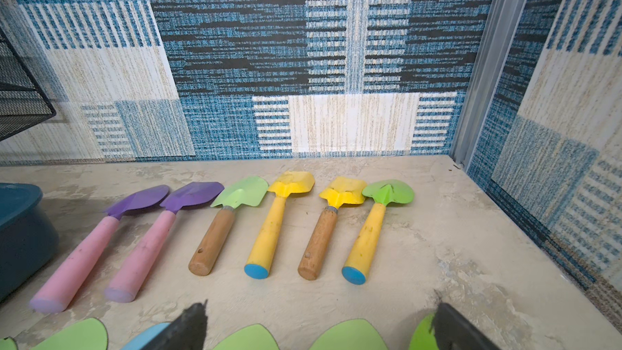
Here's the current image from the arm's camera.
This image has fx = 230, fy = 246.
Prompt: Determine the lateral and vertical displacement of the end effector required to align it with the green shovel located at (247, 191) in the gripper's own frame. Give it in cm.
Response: 11.3cm to the left, 7.3cm down

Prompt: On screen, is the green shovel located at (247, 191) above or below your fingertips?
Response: above

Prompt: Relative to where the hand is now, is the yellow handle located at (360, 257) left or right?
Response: right

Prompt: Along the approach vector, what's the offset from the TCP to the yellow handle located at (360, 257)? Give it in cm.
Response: ~11.8cm

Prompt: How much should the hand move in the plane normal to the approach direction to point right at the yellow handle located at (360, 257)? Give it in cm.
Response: 3.8cm to the right, 7.5cm down

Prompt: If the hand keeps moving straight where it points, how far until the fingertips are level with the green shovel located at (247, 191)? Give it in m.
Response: ~0.246m

